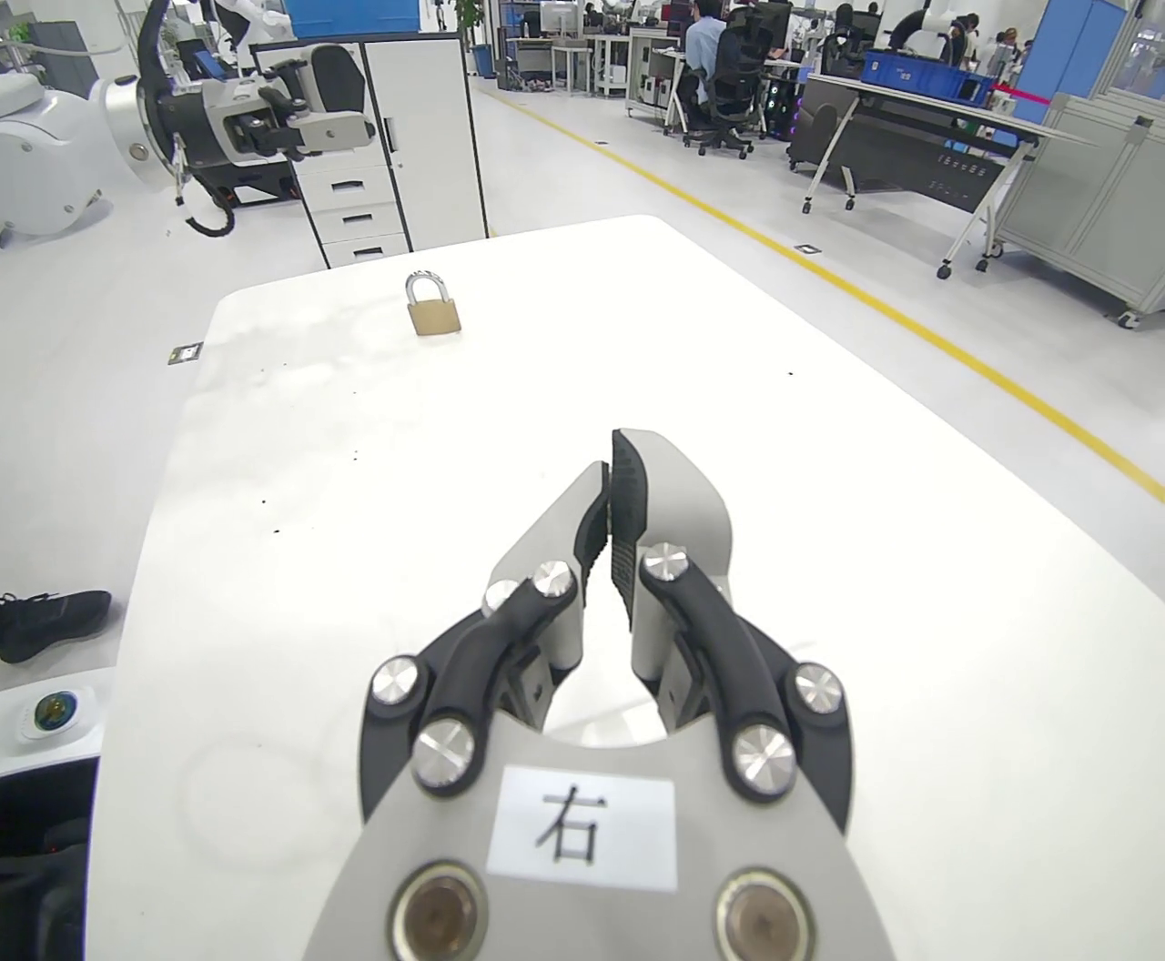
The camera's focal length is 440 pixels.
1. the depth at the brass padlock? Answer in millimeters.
428 mm
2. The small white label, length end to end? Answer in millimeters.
21 mm
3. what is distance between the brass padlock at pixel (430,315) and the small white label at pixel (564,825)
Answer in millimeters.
450 mm
